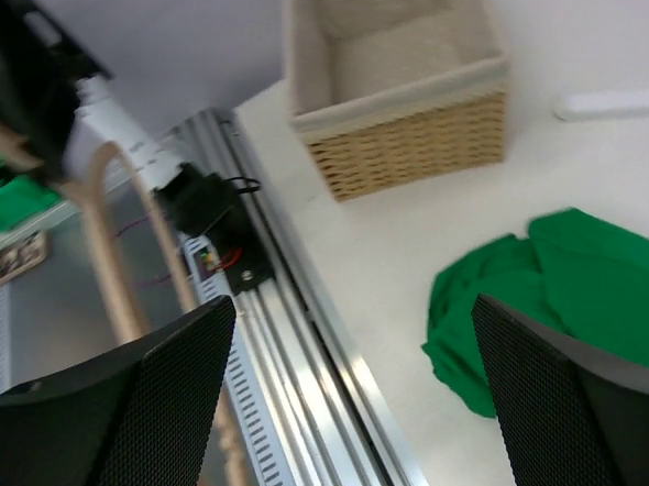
The along-axis distance from the fingertips to the cloth at [600, 283] works out to 6.2 in.
For the fingers to line up with the cloth at [600, 283], the hand should shift 9.4 in to the right.
